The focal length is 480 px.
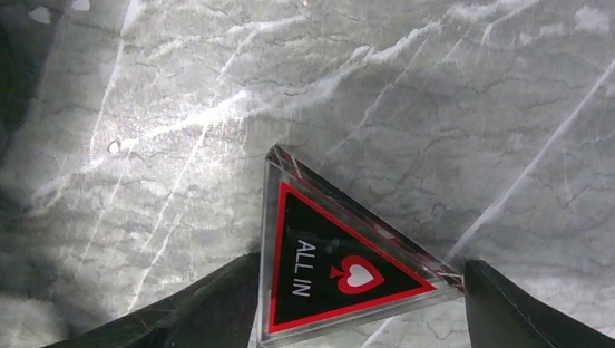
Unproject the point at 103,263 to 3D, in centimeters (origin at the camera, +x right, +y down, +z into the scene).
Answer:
(-6.4, 2.9, 16.2)

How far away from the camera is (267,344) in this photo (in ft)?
0.54

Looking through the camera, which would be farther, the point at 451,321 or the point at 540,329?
the point at 451,321

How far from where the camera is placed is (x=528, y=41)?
113 mm

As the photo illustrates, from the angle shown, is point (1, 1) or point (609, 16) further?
point (1, 1)

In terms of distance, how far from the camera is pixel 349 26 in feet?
0.39

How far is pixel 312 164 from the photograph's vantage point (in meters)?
0.14

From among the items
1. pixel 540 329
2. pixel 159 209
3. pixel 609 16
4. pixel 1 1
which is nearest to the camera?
pixel 540 329

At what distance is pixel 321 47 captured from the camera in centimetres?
12.2

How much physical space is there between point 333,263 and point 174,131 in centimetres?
5.7

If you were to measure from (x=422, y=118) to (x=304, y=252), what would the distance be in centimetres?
5.1

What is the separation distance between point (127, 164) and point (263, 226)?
42 millimetres

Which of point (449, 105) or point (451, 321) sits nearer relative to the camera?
point (449, 105)

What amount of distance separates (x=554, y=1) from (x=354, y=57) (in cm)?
4.9

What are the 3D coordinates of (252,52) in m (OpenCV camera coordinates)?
(-0.013, -0.030, 0.125)

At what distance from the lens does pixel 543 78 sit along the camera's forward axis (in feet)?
0.38

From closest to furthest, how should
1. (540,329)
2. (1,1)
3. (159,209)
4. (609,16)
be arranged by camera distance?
(540,329) < (609,16) < (1,1) < (159,209)

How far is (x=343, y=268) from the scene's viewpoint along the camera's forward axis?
0.463 ft

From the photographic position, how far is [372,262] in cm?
13.9

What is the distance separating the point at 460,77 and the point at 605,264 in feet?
0.25

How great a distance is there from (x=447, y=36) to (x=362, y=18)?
0.02 meters

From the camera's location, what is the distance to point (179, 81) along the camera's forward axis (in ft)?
0.43

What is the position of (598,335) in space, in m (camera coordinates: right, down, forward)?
(0.052, 0.029, 0.078)
